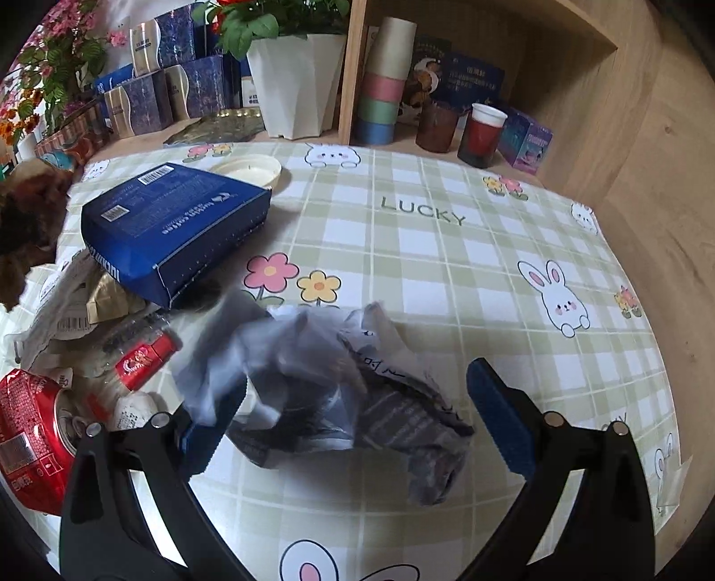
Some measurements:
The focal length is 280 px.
**Distance of the spot at 367,523 relative to the spot at 360,123? Measure in cm.**
49.1 cm.

**Measure how far the spot at 316,296 and the spot at 484,68 are from each other. Measure in cm.**
67.3 cm.

**Which one is more in the foreground, the spot at 367,523 or the spot at 515,188?**
The spot at 367,523.

**Distance of the spot at 360,123 from the lens? Measure in cm.**
39.9 cm.

**closest to cam between the spot at 316,296 and the spot at 178,88?**
The spot at 316,296.

**Is it the spot at 484,68 or the spot at 300,73 that's closer to the camera?**
The spot at 300,73.

**What's the spatial distance between the spot at 515,188 and the spot at 178,88? Measure in cm.**
77.0 cm.

